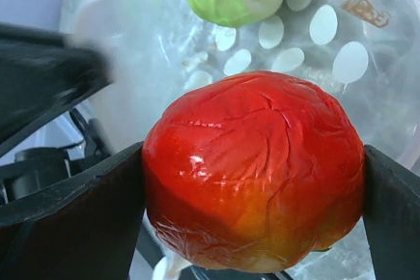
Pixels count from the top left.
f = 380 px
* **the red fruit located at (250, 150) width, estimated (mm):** 71
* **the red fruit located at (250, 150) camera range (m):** 0.105
